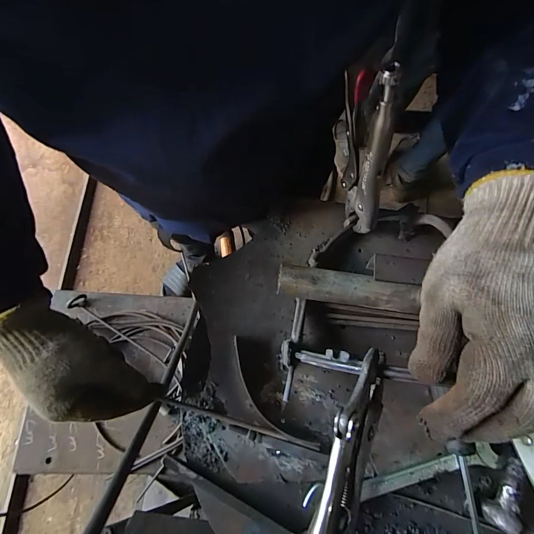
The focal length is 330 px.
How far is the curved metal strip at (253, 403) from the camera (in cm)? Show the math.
Edges: (233, 337), (319, 449)
True size: about 14.0 cm
Apparent size = sqrt((319 - 233)^2 + (449 - 337)^2) = 141 px
Depth = focal length * true size / apparent size = 330 * 14.0 / 141 = 32.8 cm
